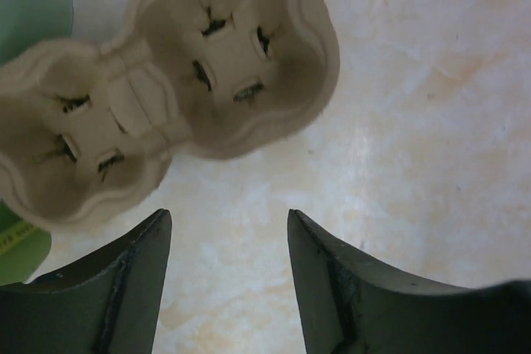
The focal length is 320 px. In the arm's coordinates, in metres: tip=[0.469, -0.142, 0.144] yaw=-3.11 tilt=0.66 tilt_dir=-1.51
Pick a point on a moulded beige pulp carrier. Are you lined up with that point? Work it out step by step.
Moulded beige pulp carrier: at (209, 81)
Spot straight below the gripper: (231, 170)
Offset right in the image ≈ -0.014 m
Offset up in the image ≈ 0.067 m
Image right, in the arm's axes = (cos(yaw), sin(yaw)) = (cos(-3.11), sin(-3.11)) = (-1.000, -0.032)
Image up, in the arm's axes = (-sin(yaw), cos(yaw)) = (0.032, -1.000)
Move = offset right × image right + offset up × image up = -0.014 × (-1.000, -0.032) + 0.067 × (0.032, -1.000) = (0.016, -0.067) m
Goal = tip + move = (0.469, -0.142) + (0.016, -0.067) = (0.485, -0.209) m
Length of the move = √(0.016² + (-0.067)²) = 0.069 m
Lined up (within 0.02 m)? 0.069 ≥ 0.02, so no
